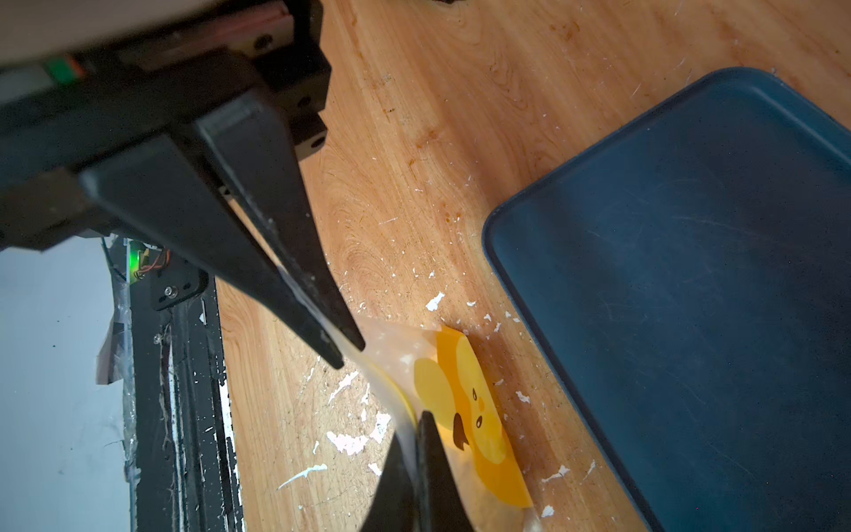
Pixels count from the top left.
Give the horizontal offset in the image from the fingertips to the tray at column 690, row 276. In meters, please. 0.210 meters right
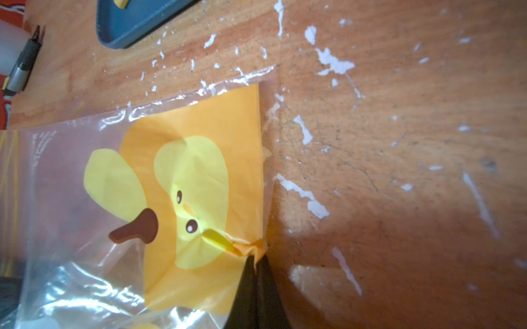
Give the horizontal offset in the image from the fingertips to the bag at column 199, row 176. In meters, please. 0.036 meters left
